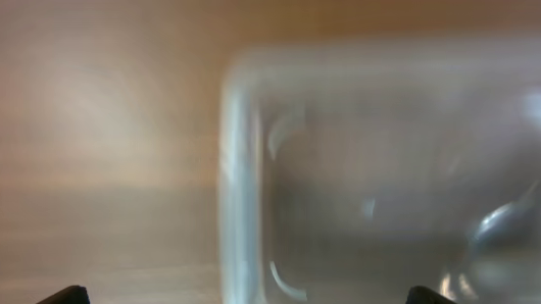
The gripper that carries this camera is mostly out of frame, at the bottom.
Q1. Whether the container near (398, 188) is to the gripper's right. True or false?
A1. True

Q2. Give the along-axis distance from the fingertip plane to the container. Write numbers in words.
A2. Sixteen centimetres

